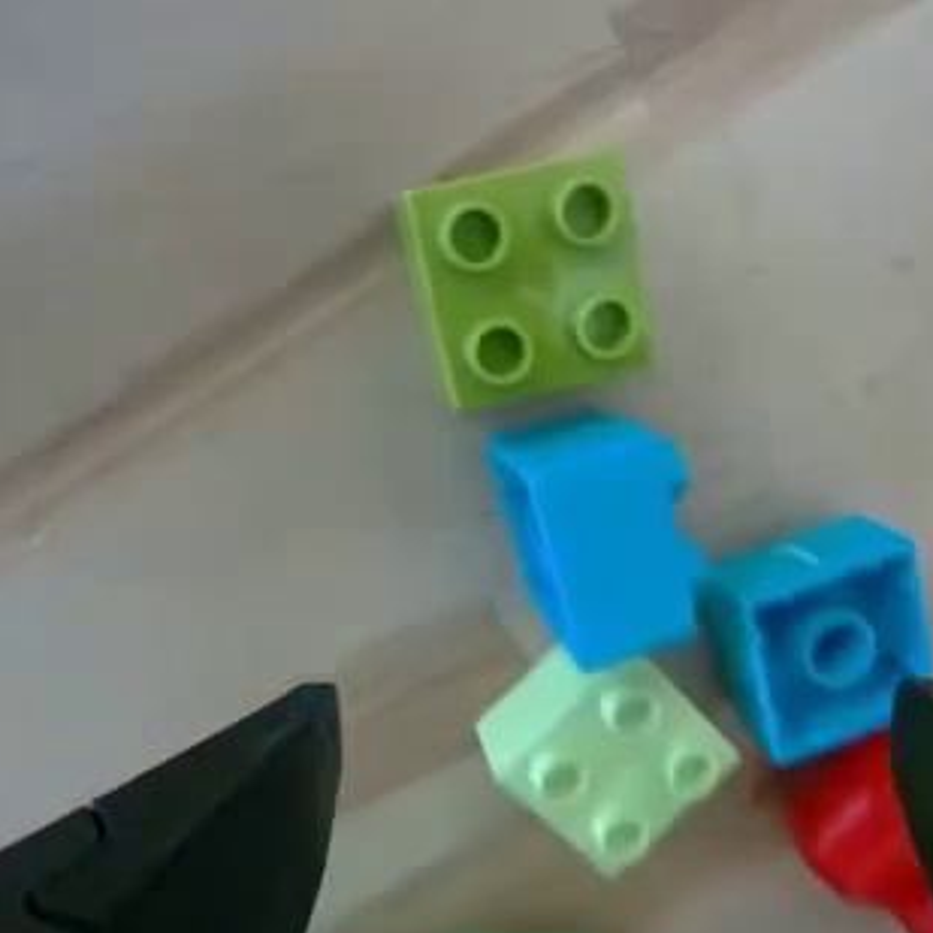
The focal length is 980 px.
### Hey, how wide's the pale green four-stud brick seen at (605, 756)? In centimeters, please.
4

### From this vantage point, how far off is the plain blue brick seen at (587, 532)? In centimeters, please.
14

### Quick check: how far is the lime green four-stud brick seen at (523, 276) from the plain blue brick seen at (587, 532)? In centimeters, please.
4

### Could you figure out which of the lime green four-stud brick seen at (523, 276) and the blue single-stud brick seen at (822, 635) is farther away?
blue single-stud brick

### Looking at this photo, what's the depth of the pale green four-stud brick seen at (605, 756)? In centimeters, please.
16

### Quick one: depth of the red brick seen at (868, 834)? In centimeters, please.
18

